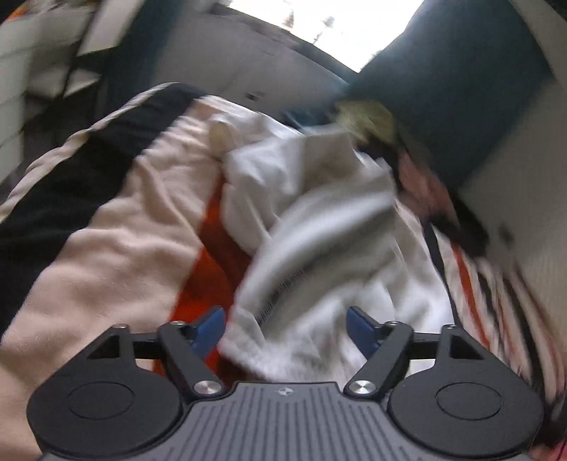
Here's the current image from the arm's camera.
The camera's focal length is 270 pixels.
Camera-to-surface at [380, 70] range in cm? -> 130 centimeters.
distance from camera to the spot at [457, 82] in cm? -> 131 centimeters.
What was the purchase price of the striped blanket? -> The price of the striped blanket cannot be determined from the photo.
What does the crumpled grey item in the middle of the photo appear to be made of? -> Soft fabric
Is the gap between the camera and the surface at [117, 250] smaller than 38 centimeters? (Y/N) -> Y.
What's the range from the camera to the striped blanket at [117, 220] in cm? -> 22 centimeters.
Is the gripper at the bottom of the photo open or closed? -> It is open.
